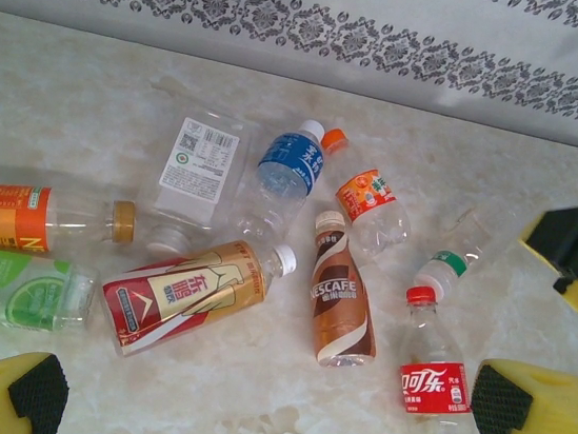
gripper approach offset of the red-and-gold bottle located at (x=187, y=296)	0.219 m
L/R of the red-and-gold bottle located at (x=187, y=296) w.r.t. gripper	left
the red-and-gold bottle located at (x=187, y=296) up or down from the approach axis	down
